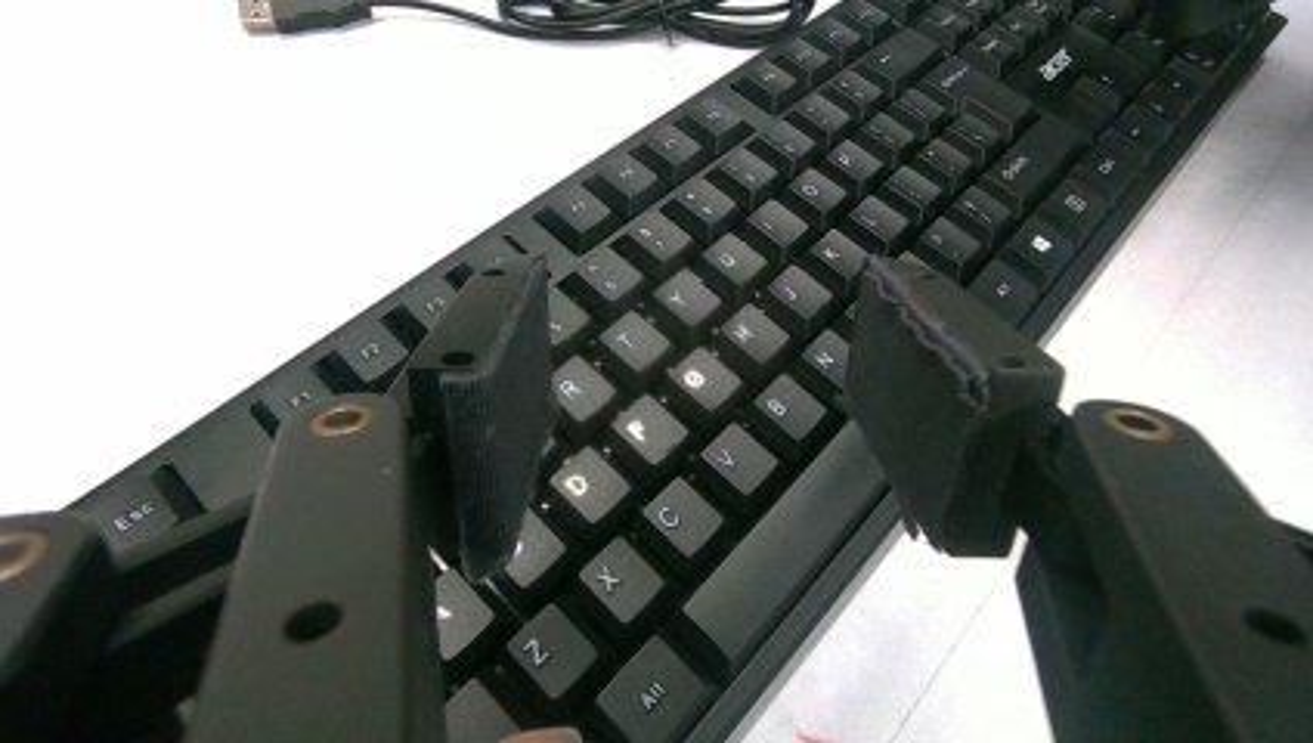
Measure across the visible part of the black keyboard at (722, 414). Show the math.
True size ≈ 13.2 cm
Edge pixels: (566, 177), (841, 593)
Apparent size = √((841 − 566)² + (593 − 177)²) = 499 px
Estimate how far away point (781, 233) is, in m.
0.18
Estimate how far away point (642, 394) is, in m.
0.16
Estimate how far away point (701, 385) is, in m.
0.16
